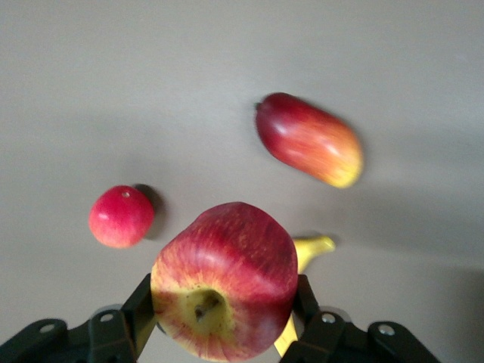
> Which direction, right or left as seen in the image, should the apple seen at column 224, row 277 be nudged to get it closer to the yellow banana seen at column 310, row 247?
right
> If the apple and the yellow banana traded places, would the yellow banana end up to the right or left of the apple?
left
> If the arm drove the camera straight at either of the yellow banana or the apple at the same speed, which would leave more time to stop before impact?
the yellow banana
